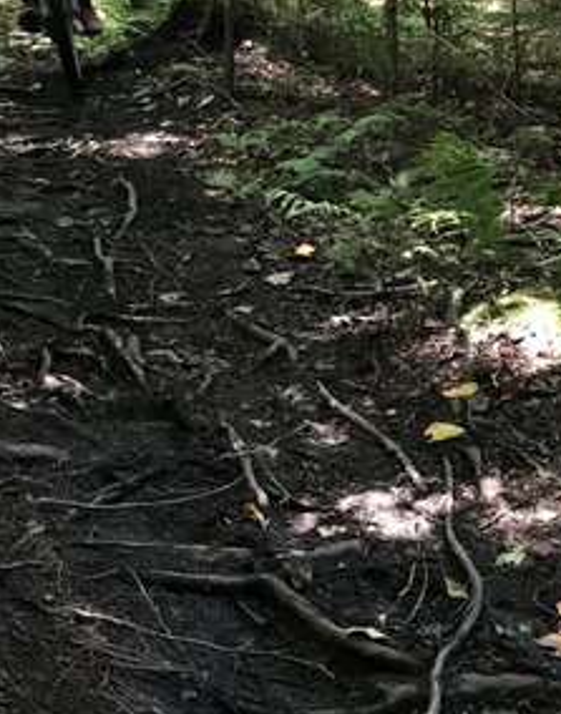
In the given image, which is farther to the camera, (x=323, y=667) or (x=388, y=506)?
(x=388, y=506)

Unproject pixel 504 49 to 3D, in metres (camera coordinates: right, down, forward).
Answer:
(1.81, -2.48, 10.02)

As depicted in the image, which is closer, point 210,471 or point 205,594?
point 205,594

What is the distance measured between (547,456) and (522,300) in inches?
47.4

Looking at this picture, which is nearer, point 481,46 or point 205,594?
point 205,594

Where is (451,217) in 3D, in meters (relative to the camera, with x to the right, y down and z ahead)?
(0.94, -0.76, 6.76)

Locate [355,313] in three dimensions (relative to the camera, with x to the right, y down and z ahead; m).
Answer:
(0.40, -0.23, 6.50)

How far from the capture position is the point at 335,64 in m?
11.2

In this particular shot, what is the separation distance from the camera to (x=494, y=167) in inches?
310

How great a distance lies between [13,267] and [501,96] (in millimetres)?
4241

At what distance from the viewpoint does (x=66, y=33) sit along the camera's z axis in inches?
406

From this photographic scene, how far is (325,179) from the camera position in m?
8.40

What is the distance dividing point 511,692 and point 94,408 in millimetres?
2525

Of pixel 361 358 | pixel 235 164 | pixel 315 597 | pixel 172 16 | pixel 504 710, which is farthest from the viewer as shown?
pixel 172 16

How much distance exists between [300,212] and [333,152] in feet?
3.71

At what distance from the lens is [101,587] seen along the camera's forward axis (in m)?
3.88

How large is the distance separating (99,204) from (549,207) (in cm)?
301

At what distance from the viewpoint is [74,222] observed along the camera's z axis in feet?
26.0

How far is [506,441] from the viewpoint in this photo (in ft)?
16.5

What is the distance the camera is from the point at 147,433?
521cm

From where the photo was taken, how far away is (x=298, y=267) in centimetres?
719

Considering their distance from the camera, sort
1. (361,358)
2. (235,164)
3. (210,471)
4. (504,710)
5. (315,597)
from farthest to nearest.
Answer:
(235,164) > (361,358) > (210,471) > (315,597) > (504,710)

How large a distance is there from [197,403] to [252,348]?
30.0 inches
